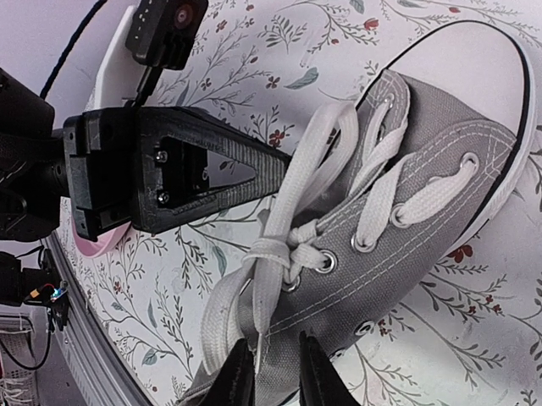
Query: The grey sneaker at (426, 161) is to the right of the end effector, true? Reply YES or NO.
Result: YES.
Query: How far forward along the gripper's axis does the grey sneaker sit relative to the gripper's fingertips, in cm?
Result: 2.5 centimeters.
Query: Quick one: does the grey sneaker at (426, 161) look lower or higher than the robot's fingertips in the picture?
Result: Higher.
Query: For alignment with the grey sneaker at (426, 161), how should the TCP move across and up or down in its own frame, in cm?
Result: 5.2 centimeters to the right, 6.1 centimeters up.
